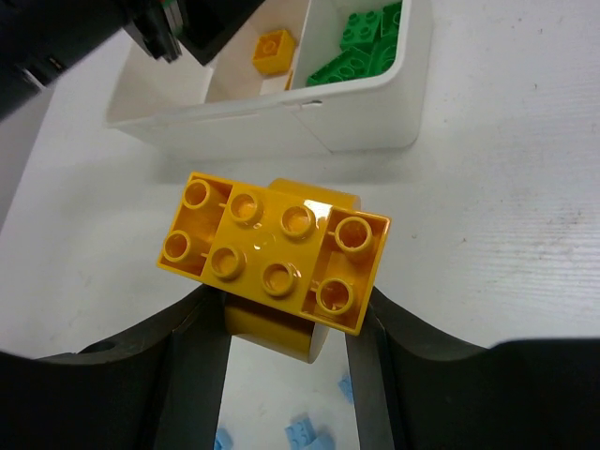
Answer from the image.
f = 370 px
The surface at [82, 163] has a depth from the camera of 524 mm.
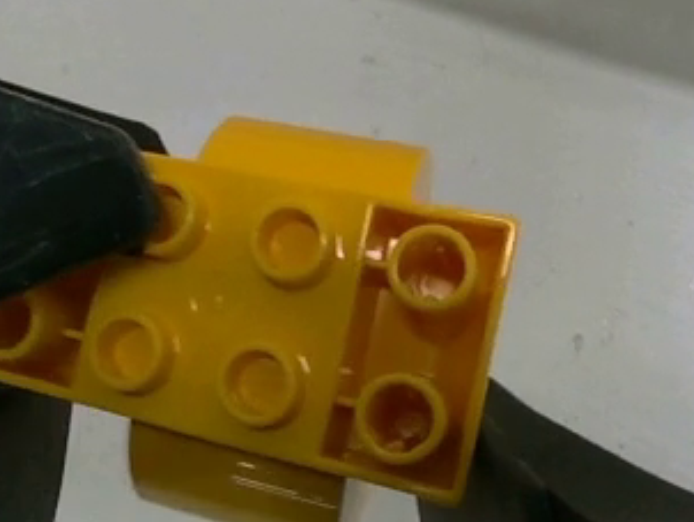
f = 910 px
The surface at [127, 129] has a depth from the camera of 127 mm.
